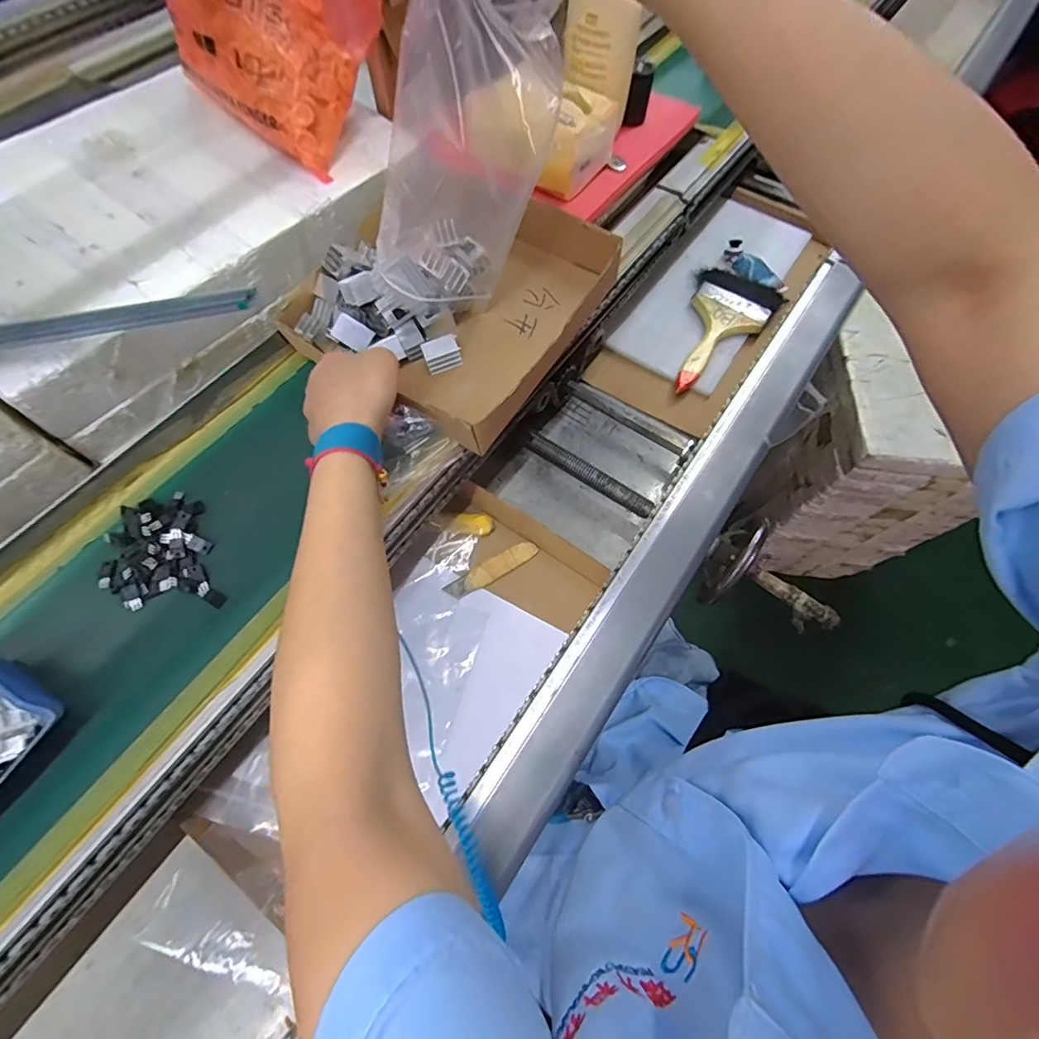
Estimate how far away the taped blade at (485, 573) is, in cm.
48.0
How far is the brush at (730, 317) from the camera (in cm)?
60.3
